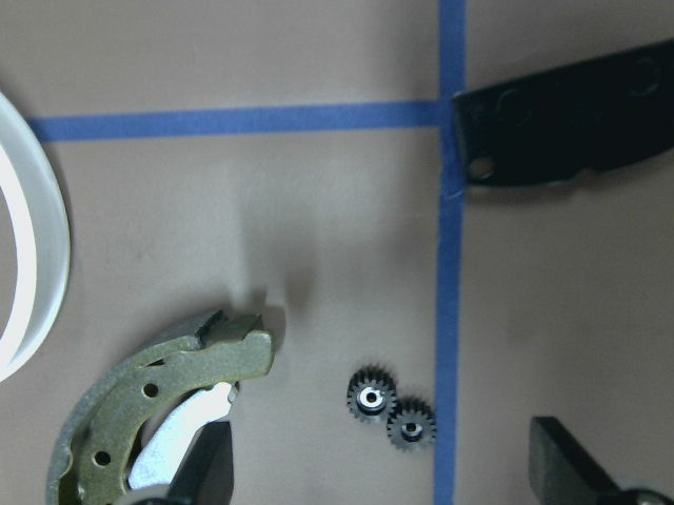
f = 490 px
From the lens, point [50, 420] is about 23.0 cm away.
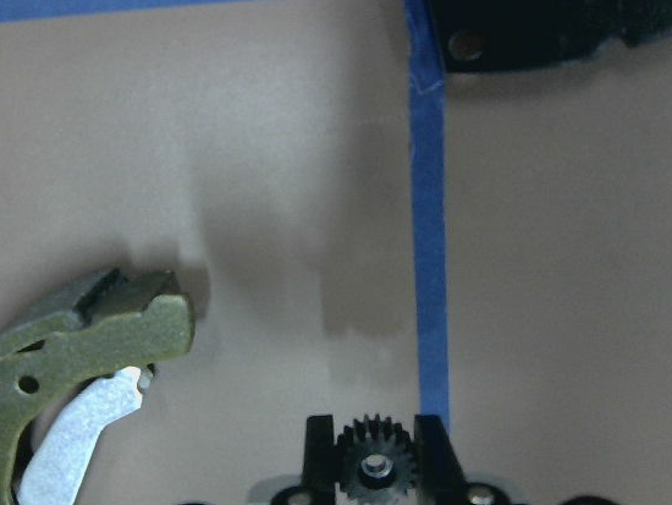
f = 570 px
From the lens, point [165, 435] is about 19.9 cm away.
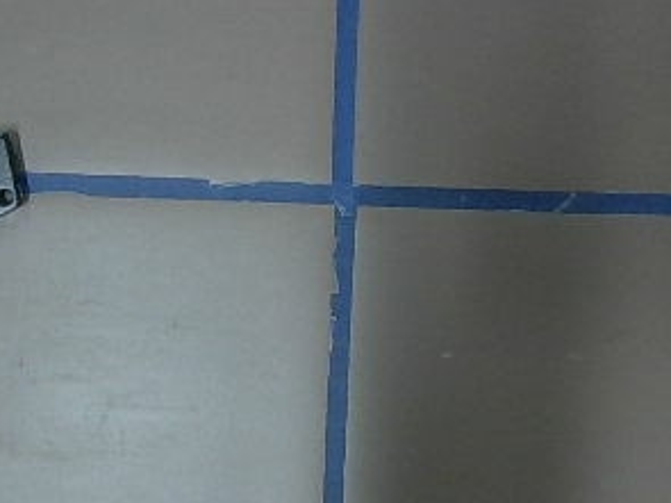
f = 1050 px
From the lens, point [251, 174] is about 49.6 cm away.
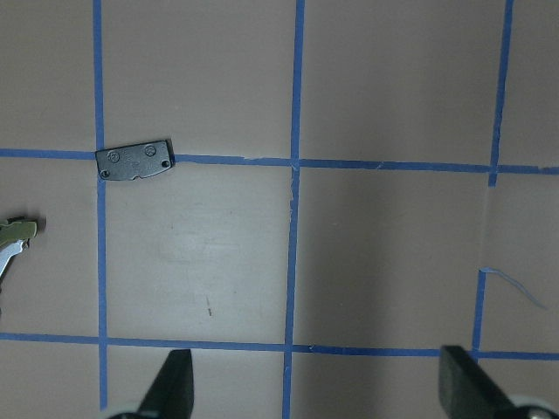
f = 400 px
From the lens, point [346, 199] is about 50.2 cm away.
